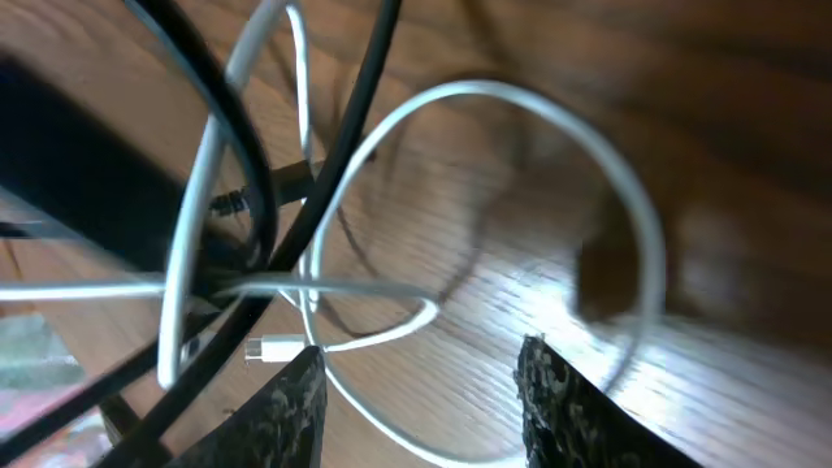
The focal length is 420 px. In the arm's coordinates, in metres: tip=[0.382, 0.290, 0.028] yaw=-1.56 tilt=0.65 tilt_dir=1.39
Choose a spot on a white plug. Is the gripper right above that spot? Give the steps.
White plug: at (265, 350)
Spot straight below the gripper: (486, 322)
Error right in the picture ≈ -0.121 m
Error up in the picture ≈ -0.060 m
Picture right, in the arm's axes = (cos(yaw), sin(yaw)) = (cos(-1.56), sin(-1.56)) = (0.011, -1.000)
Picture up, in the arm's axes = (-sin(yaw), cos(yaw)) = (1.000, 0.011)
Move = error right × picture right + error up × picture up = -0.121 × (0.011, -1.000) + (-0.060) × (1.000, 0.011) = (-0.061, 0.120) m
New position = tip + move = (0.382, 0.290) + (-0.061, 0.120) = (0.321, 0.410) m
Distance to move = √((-0.061)² + 0.120²) = 0.135 m
Lined up (within 0.02 m)? 0.135 ≥ 0.02, so no
